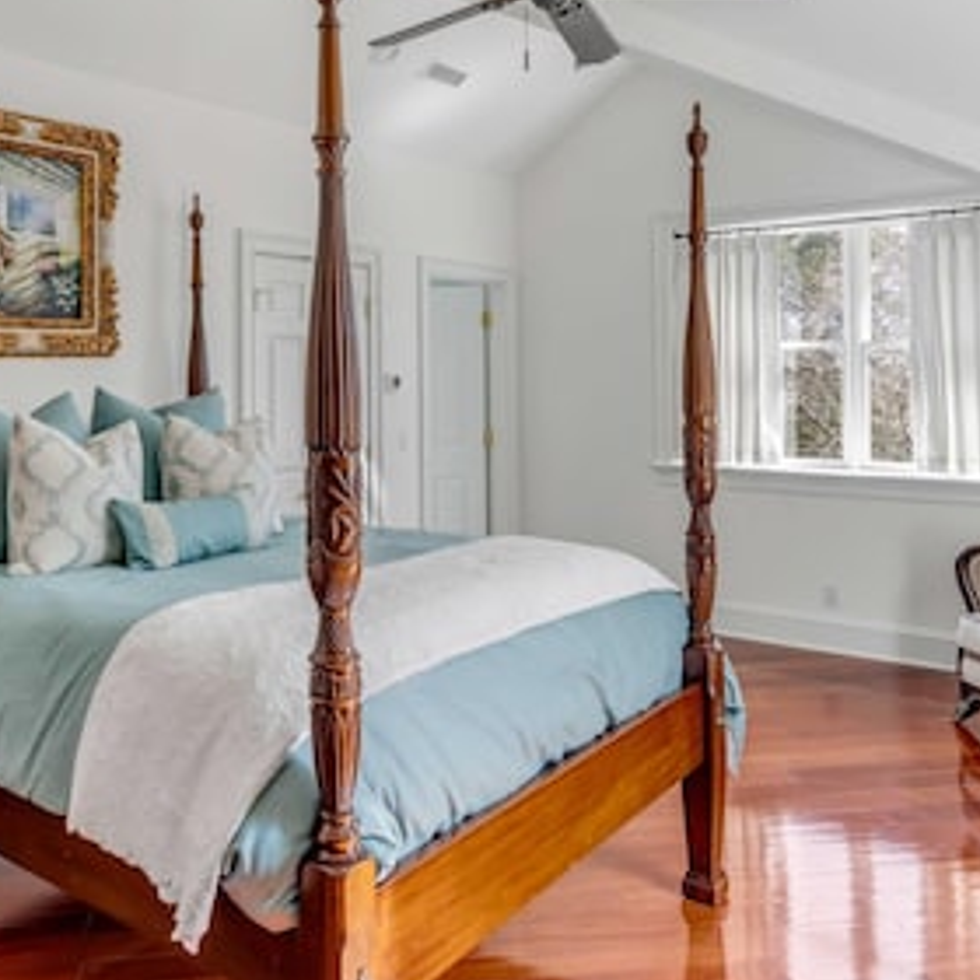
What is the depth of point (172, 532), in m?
2.86
